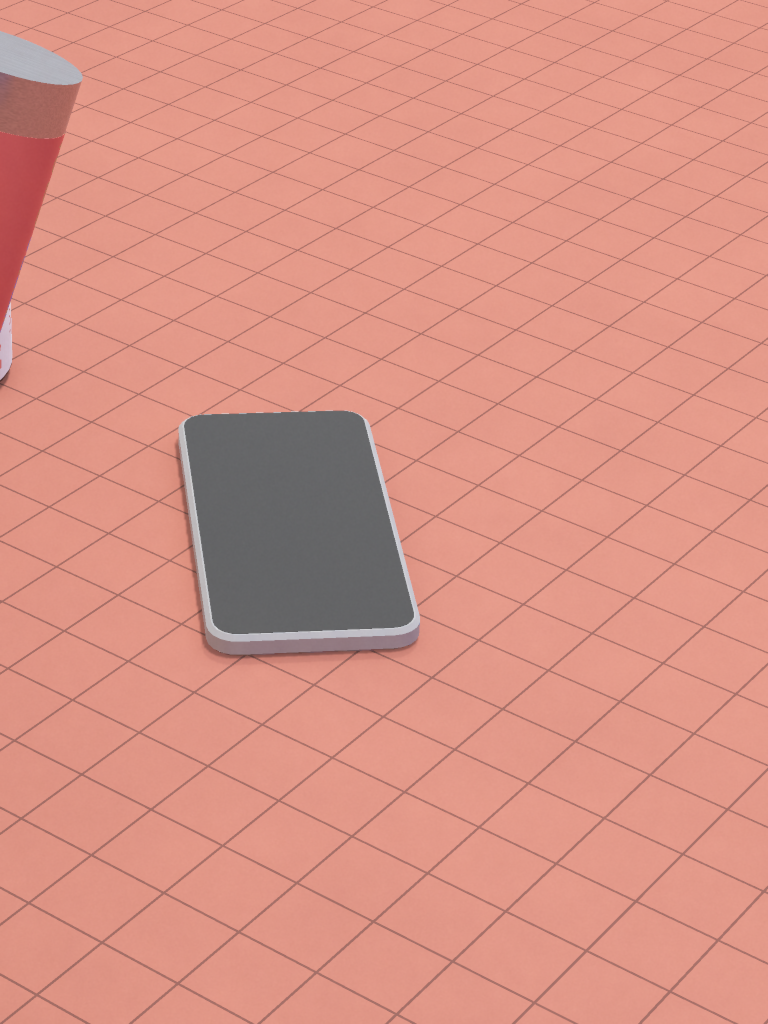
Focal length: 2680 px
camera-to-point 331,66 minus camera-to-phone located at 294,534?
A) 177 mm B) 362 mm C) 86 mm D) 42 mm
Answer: B)
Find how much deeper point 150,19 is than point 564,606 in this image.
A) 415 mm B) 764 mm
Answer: A)
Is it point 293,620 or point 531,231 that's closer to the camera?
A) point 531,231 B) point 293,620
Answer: B)
